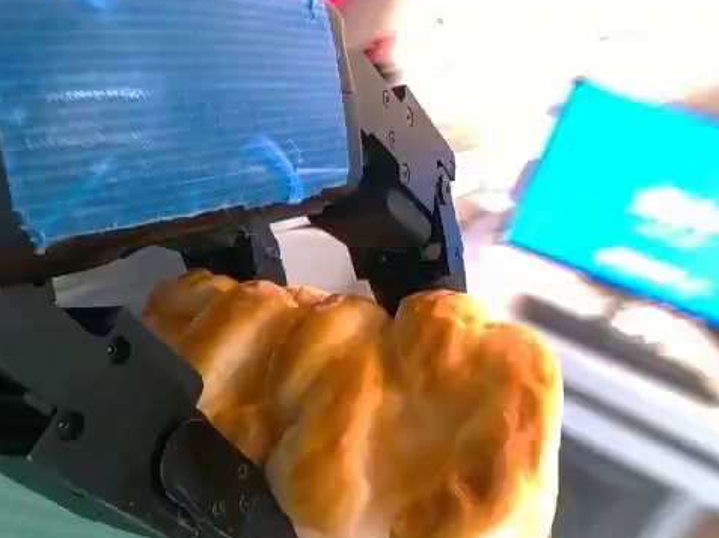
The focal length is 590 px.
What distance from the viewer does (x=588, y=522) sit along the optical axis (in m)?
1.10

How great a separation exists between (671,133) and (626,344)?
15.71 inches

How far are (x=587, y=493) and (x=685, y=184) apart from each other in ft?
1.97

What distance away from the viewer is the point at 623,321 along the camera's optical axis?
4.238 ft

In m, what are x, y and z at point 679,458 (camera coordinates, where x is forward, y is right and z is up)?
(0.976, 0.539, -0.321)

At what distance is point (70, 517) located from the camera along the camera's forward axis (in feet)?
1.12

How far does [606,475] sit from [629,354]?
0.23m

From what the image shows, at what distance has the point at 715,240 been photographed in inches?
42.82

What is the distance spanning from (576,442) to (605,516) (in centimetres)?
16.2

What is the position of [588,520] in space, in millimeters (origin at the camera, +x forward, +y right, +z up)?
(1102, 438, -482)

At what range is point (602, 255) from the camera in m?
1.14

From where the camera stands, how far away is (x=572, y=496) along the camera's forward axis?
1101mm

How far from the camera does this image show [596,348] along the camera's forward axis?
1.04 meters

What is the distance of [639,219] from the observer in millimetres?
1112

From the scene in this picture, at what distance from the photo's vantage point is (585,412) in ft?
3.28

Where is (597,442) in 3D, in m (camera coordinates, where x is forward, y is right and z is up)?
(1.007, 0.413, -0.301)
